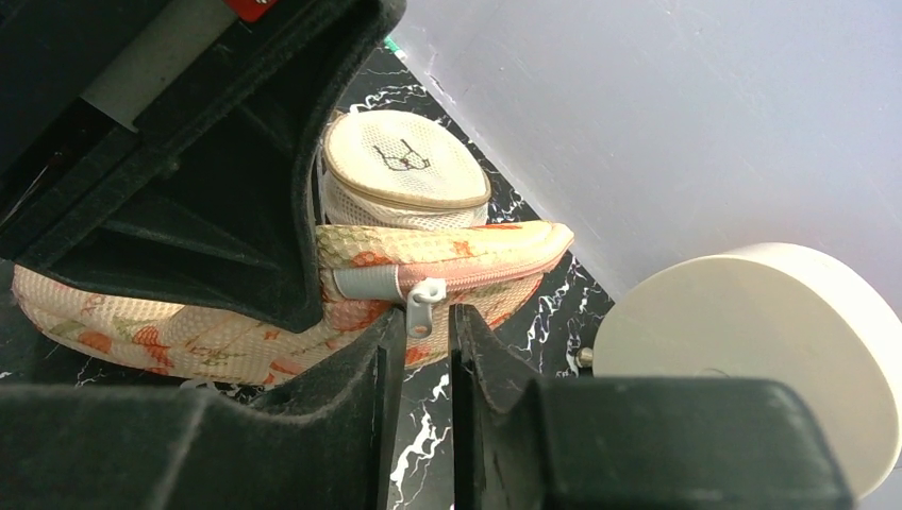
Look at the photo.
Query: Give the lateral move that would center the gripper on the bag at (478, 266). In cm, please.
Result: 1.6 centimetres to the right.
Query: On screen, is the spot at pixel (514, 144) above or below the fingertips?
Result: Above.
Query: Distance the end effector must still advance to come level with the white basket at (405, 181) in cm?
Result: About 22.2 centimetres.
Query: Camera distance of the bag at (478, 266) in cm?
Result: About 13.9 centimetres.
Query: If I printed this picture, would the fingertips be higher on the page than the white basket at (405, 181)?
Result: No.
